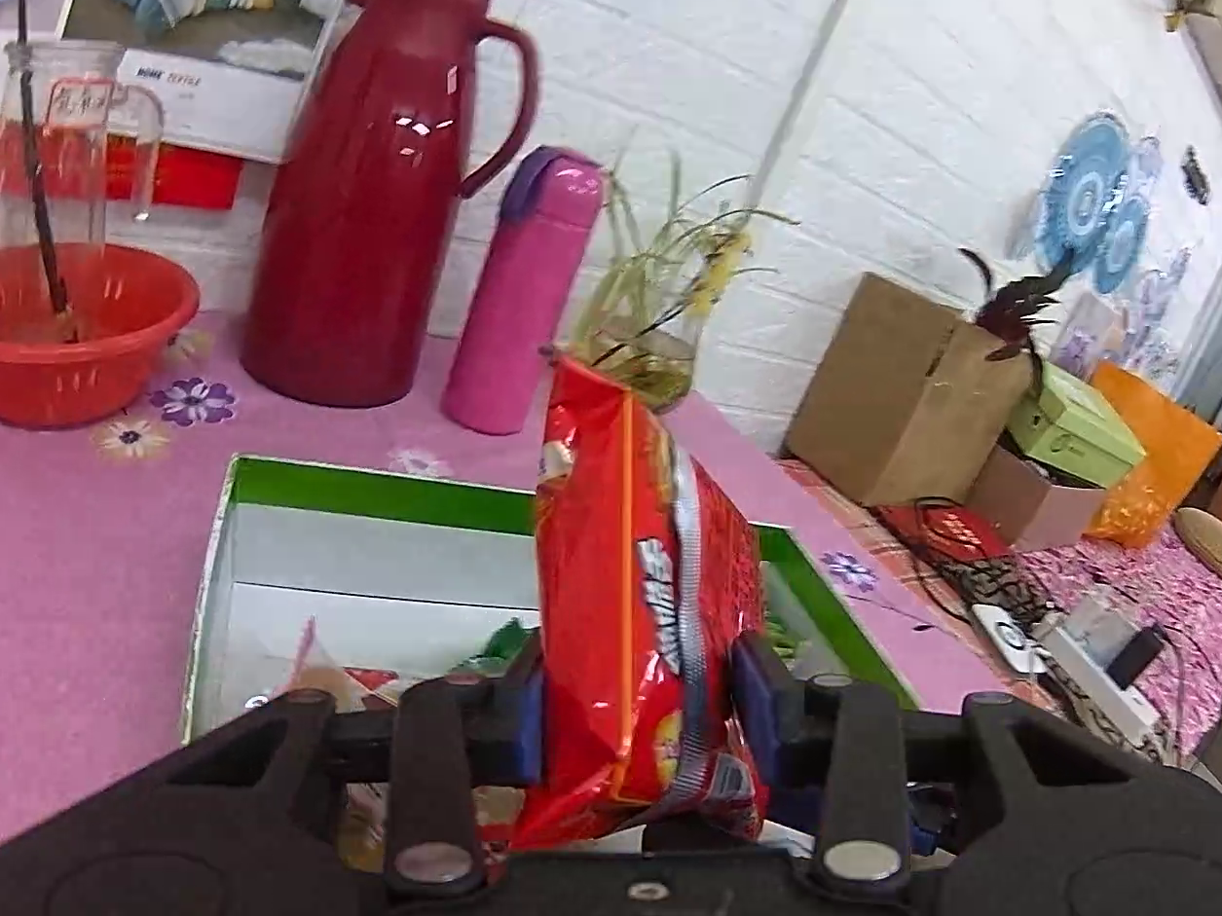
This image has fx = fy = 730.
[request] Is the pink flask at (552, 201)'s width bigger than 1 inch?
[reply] Yes.
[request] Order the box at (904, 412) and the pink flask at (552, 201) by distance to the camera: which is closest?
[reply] The closer one is the pink flask.
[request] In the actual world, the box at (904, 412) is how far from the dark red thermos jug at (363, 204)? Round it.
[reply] It comes to 24 inches.
